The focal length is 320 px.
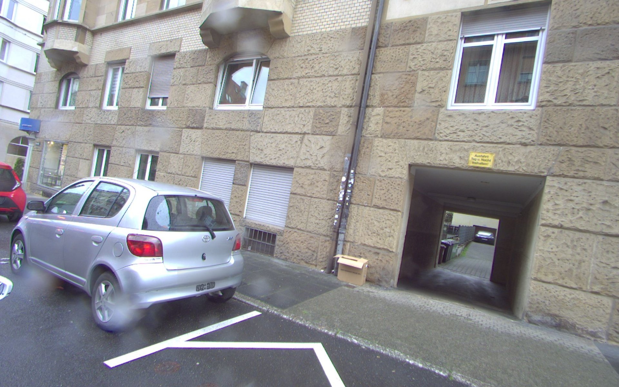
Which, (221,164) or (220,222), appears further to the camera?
(221,164)

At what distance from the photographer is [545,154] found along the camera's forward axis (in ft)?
16.7

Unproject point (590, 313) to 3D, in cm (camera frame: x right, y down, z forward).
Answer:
(409, 157, 467)

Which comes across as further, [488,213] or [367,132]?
[488,213]

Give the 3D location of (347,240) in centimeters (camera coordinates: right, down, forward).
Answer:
(76, 78, 669)

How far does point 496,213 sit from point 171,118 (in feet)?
43.0

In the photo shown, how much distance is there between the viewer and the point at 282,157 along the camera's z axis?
773 cm

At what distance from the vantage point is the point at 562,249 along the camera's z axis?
4.92m

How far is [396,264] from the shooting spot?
6.36 meters

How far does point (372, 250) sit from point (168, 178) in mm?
6847

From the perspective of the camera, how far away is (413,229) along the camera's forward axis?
9861 mm

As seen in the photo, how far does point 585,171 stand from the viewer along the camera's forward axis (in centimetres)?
482

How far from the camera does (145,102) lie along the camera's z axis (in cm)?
1106

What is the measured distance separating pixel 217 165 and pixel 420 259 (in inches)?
298

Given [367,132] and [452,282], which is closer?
[367,132]

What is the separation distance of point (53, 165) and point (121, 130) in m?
6.66

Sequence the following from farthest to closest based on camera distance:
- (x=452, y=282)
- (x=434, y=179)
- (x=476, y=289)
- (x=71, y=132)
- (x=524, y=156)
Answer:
(x=71, y=132), (x=452, y=282), (x=476, y=289), (x=434, y=179), (x=524, y=156)

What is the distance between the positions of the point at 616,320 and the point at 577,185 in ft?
6.29

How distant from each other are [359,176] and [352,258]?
65.0 inches

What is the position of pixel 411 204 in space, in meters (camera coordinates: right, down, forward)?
(2.13, 0.04, 6.76)

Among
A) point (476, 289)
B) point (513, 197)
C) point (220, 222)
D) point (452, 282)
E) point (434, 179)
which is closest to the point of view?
point (220, 222)

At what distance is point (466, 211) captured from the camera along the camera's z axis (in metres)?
14.0

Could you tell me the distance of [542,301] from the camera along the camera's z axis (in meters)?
4.97
